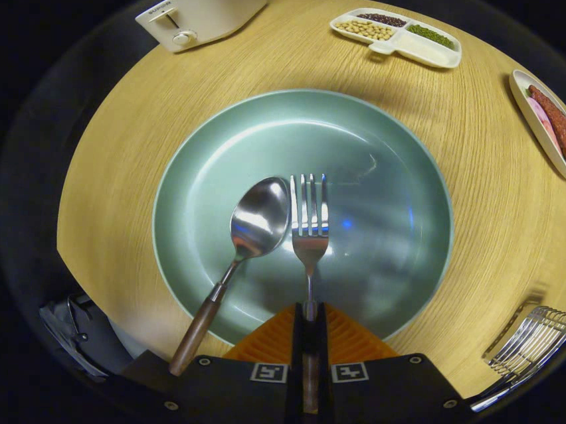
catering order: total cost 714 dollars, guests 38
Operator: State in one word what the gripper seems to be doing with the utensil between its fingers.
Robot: Grasping
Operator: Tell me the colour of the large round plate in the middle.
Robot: Pale green
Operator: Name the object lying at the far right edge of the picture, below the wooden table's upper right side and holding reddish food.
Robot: It is a light-coloured dish with food on it.
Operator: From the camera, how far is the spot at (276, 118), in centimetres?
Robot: 15.5 cm.
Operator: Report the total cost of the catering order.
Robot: The total cost of the catering order is 714 dollars.
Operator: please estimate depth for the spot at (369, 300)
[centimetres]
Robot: 13.7 cm.
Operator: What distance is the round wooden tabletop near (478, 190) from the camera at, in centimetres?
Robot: 13.2 cm.
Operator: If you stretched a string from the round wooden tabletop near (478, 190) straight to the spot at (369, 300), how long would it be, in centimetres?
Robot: 14.5 cm.
